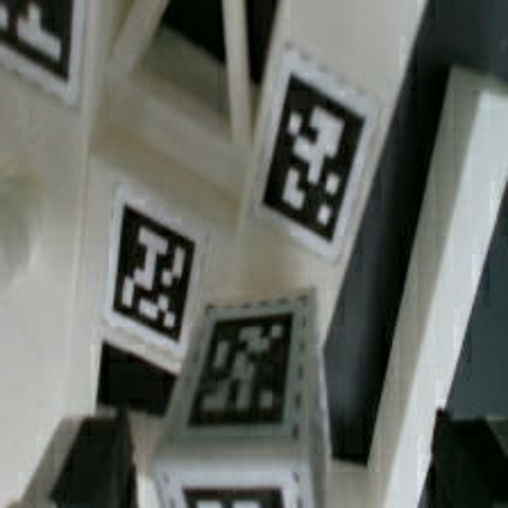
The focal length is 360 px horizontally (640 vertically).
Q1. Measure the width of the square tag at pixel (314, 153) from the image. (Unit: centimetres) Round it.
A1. 3 centimetres

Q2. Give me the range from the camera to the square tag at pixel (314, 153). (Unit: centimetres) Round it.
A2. 10 centimetres

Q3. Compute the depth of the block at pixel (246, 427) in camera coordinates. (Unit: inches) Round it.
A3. 3 inches

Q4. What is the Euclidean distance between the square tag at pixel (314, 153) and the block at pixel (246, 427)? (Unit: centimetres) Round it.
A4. 5 centimetres

